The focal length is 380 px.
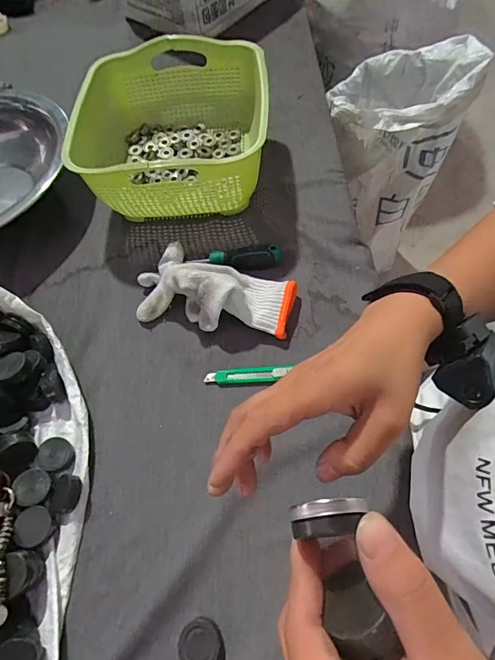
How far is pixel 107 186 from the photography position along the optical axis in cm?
44.8

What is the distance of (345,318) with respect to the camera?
1.444 feet

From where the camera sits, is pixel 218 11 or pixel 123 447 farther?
pixel 218 11

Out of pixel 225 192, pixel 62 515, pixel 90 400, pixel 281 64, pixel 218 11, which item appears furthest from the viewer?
pixel 218 11

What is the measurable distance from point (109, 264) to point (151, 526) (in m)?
0.314

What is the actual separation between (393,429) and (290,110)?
0.568 metres

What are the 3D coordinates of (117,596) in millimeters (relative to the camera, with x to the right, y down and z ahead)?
(-111, 229, 328)

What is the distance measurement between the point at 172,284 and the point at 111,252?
0.434ft

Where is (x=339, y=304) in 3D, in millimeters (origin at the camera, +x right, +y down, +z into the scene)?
(109, -30, 452)

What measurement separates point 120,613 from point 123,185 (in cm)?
42.5

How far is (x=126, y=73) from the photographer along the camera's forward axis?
55.1cm

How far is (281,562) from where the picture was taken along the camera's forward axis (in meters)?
0.327

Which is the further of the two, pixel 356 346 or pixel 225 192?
pixel 225 192

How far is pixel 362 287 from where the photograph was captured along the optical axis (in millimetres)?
459

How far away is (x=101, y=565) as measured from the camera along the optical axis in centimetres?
34.1

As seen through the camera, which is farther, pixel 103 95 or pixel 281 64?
pixel 281 64

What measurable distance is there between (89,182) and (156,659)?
18.42 inches

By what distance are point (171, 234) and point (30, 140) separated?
0.262m

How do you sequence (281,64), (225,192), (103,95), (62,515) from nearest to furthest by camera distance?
(62,515) → (225,192) → (103,95) → (281,64)

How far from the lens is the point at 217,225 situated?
50.5 centimetres

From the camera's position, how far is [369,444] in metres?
0.209

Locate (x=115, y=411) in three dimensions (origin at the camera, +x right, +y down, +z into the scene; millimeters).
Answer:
(-140, 86, 405)

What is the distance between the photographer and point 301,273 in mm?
473
